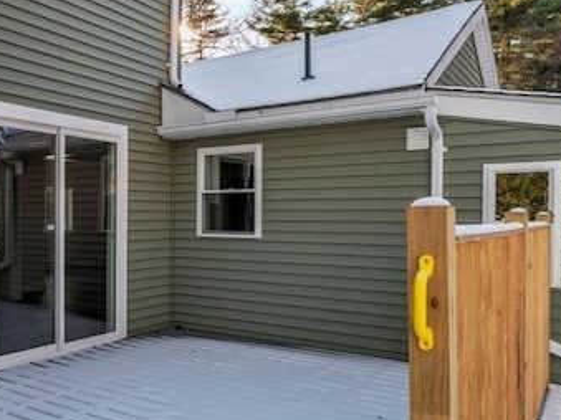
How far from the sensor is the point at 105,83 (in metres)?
5.37

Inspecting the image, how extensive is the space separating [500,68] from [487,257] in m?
16.8

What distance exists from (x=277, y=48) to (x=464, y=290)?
25.6 ft

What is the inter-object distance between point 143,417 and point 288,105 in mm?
3235

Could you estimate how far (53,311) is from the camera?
4790 mm

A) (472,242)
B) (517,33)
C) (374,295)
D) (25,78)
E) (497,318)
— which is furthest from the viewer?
(517,33)

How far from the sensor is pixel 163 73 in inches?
243

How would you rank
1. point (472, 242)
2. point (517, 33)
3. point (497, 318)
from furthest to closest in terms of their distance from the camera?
point (517, 33) → point (497, 318) → point (472, 242)

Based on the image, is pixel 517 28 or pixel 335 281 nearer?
pixel 335 281

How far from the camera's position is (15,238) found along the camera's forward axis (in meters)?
4.47

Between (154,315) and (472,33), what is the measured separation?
6.14 meters

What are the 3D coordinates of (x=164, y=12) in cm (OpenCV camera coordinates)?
(-132, -223, 621)

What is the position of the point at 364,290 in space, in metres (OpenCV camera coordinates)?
(0.76, 0.76, 5.43)

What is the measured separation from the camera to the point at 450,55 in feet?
22.4

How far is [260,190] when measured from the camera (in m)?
5.87

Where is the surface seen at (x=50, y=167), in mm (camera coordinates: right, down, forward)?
(-2074, -386, 4777)

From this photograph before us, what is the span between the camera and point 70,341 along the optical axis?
4.94 metres

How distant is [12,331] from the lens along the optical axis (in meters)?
4.41

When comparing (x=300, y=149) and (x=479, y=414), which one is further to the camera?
(x=300, y=149)

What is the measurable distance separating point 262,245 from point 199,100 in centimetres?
176

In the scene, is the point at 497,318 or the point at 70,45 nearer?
the point at 497,318

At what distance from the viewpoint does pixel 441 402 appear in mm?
1301

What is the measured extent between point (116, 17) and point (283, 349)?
3.75 metres
